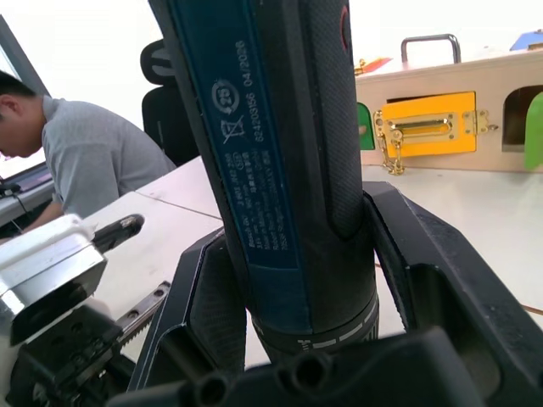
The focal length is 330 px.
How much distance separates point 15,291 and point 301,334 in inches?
4.24

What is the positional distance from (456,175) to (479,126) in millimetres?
71

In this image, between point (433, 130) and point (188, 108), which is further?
point (433, 130)

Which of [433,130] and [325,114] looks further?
[433,130]

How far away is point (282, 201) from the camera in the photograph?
6.2 centimetres

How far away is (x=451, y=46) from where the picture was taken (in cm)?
35.5

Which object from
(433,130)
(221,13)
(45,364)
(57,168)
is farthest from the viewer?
(57,168)

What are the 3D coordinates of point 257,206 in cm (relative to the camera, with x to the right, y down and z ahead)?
(-0.3, 0.1, 6.4)

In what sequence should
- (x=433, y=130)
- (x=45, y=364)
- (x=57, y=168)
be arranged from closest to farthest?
(x=45, y=364)
(x=433, y=130)
(x=57, y=168)

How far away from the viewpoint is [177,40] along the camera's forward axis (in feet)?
0.185

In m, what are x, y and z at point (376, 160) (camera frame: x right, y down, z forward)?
(0.132, -0.051, 0.423)

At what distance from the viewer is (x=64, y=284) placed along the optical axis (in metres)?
0.128

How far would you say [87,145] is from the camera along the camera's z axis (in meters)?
0.864

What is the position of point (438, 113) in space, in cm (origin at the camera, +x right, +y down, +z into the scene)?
(17.7, -9.4, 35.4)

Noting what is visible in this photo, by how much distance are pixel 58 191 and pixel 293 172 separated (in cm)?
101.0

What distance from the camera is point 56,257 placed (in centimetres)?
13.0

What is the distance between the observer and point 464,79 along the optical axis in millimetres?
330

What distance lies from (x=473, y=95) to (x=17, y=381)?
411mm

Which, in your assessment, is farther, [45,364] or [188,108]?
[45,364]

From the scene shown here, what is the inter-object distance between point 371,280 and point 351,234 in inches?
0.67

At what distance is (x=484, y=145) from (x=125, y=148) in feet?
2.788

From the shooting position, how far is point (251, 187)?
0.062m

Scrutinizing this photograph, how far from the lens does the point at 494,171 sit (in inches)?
15.47
